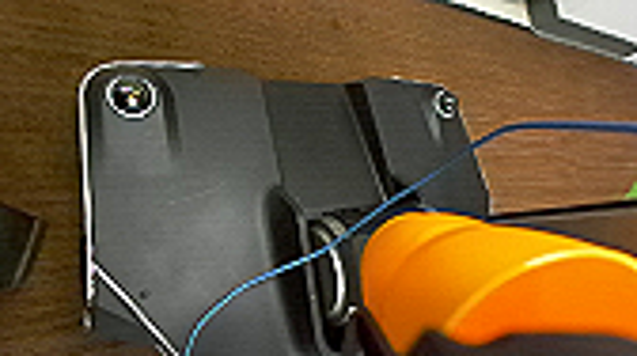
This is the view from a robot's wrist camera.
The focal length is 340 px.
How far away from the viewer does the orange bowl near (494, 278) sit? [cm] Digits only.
12.9
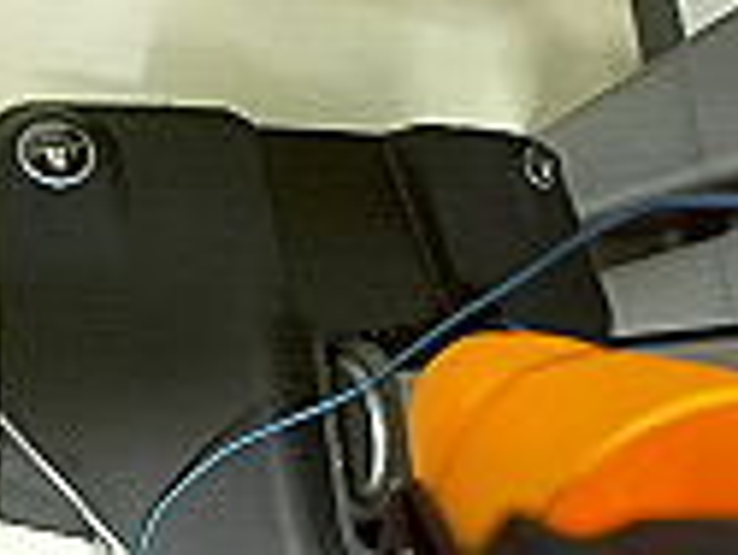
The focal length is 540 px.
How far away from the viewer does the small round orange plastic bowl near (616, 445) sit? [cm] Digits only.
10.9
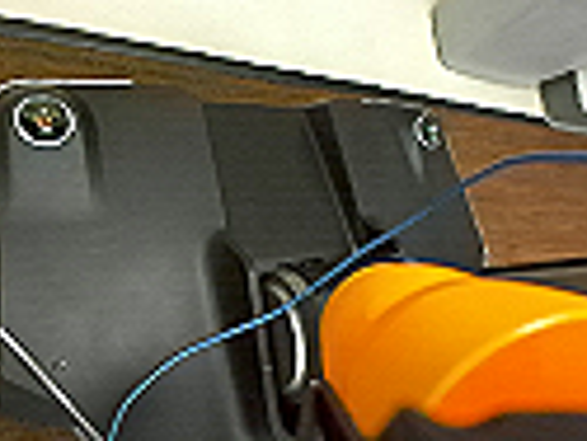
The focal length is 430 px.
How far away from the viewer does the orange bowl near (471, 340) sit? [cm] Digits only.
14.0
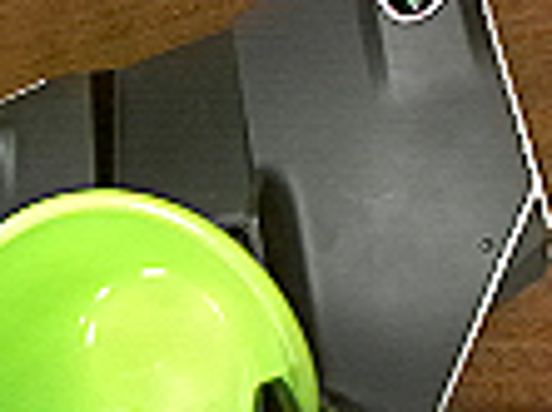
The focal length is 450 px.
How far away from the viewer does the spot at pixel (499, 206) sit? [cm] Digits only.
37.5
